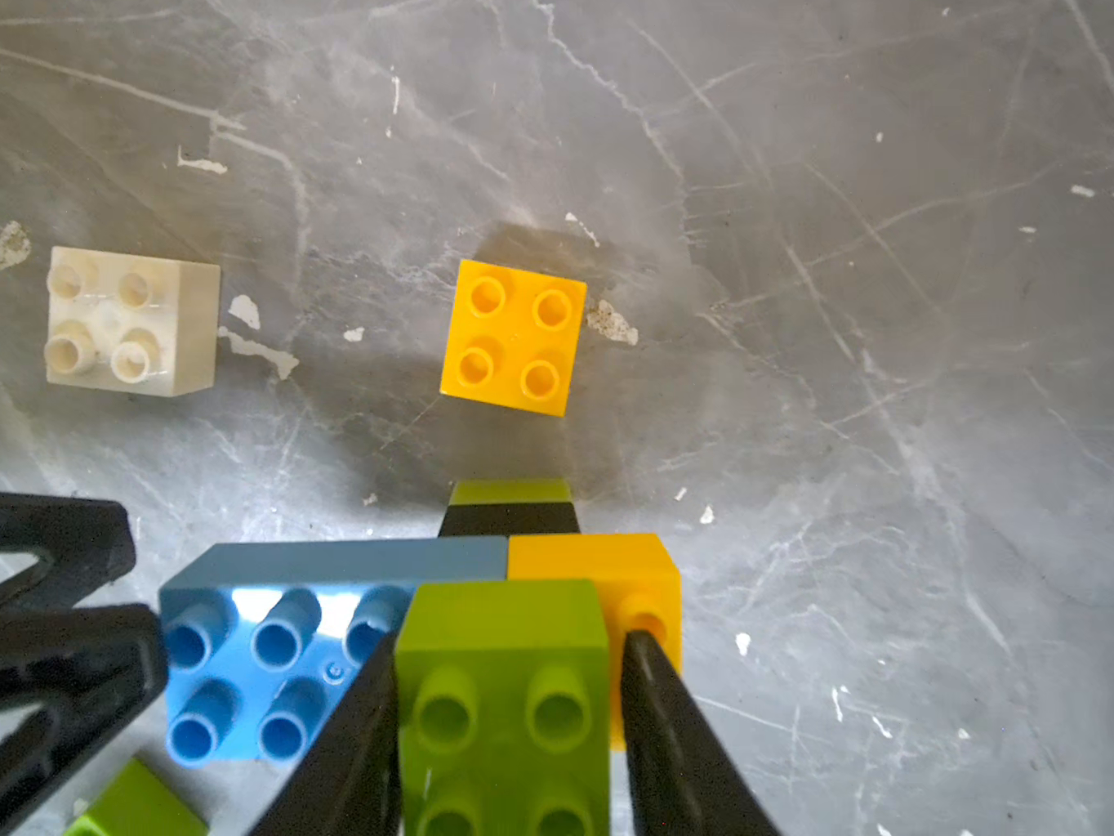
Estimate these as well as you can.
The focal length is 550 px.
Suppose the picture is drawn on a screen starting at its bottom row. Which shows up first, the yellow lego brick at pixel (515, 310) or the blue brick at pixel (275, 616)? the blue brick
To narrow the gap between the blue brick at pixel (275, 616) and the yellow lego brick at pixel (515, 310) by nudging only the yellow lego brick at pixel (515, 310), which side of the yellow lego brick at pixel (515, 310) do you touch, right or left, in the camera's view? right
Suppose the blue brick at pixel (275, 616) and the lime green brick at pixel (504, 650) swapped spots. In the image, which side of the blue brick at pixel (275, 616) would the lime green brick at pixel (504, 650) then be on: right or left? left
